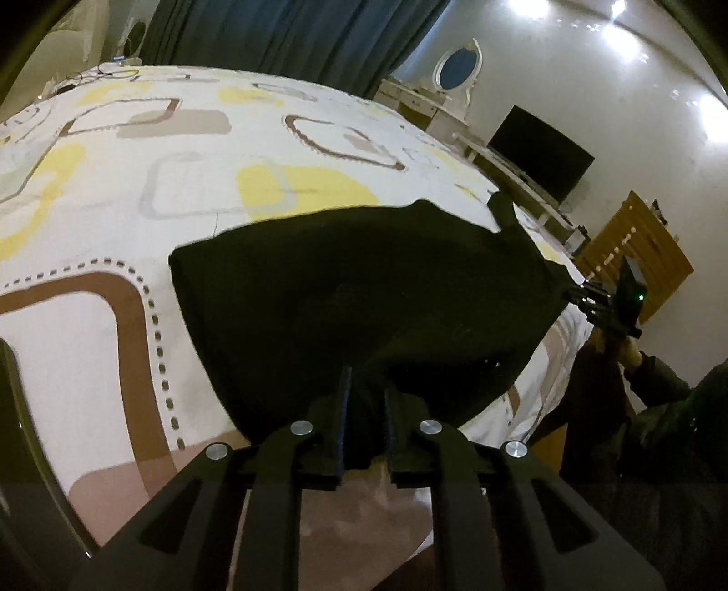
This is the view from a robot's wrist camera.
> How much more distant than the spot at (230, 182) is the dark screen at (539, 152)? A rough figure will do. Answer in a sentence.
The depth of the dark screen at (539, 152) exceeds that of the spot at (230, 182) by 136 centimeters.
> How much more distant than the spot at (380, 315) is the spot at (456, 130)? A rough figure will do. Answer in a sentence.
The depth of the spot at (456, 130) exceeds that of the spot at (380, 315) by 204 centimeters.
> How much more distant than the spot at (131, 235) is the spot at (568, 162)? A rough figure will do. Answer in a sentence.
The depth of the spot at (568, 162) exceeds that of the spot at (131, 235) by 129 centimeters.
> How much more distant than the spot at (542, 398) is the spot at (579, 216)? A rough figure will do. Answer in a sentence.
The depth of the spot at (579, 216) exceeds that of the spot at (542, 398) by 130 centimeters.
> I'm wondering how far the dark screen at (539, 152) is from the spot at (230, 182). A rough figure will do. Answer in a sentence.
The Euclidean distance from the spot at (230, 182) to the dark screen at (539, 152) measures 225 centimeters.
